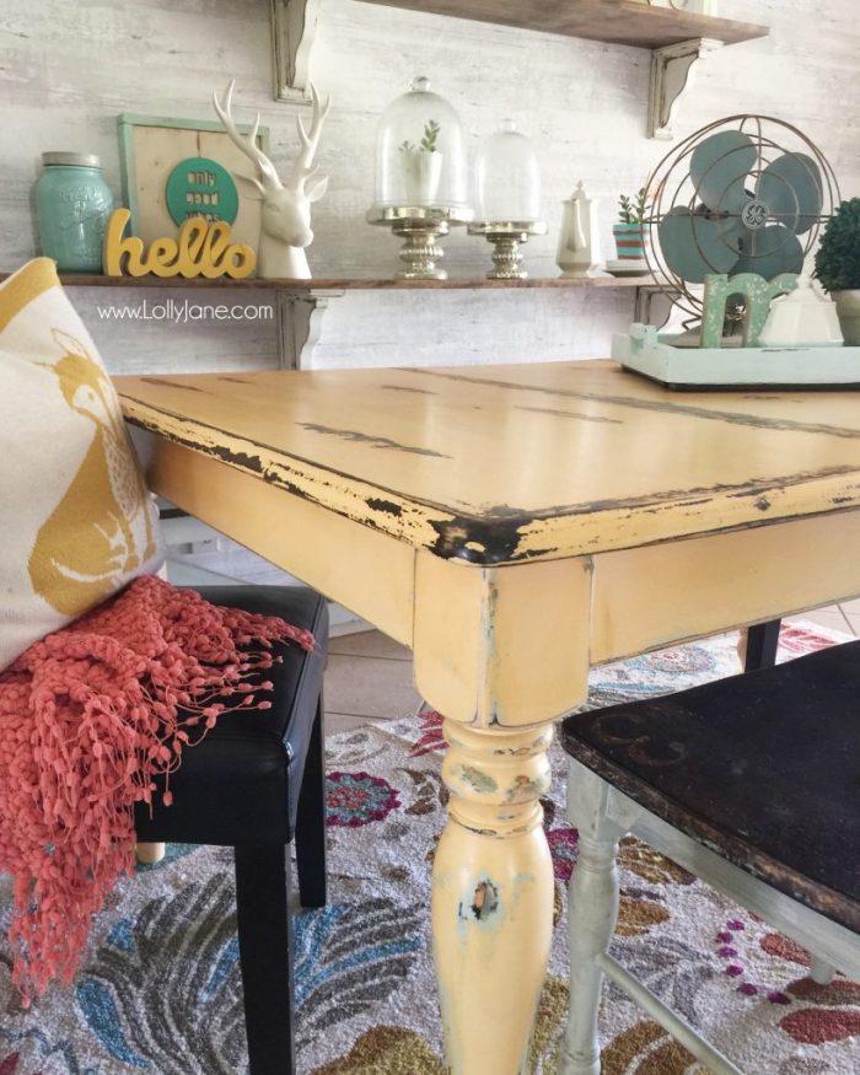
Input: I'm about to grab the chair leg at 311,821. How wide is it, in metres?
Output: 0.03
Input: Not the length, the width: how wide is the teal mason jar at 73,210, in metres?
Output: 0.12
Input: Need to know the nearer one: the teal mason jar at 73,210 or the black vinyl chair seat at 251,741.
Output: black vinyl chair seat
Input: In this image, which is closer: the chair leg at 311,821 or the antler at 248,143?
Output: chair leg
